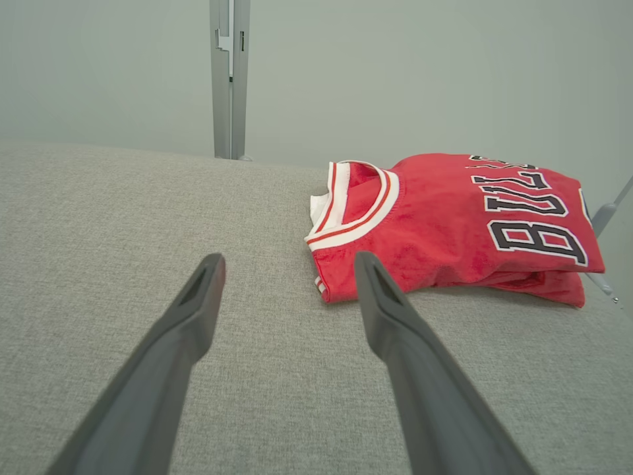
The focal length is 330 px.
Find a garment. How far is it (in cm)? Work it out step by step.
Position in the image: (466, 220)
Edges: (313, 226), (593, 232)
Span in pixels = sqrt((593 - 313)**2 + (232 - 226)**2) = 280 px
Actual span ~ 21.3 cm
Depth = focal length * actual span / span in pixels = 330 * 21.3 / 280 = 25.1 cm
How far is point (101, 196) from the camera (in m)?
0.326
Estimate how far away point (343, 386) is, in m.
0.194
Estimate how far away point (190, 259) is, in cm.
26.2
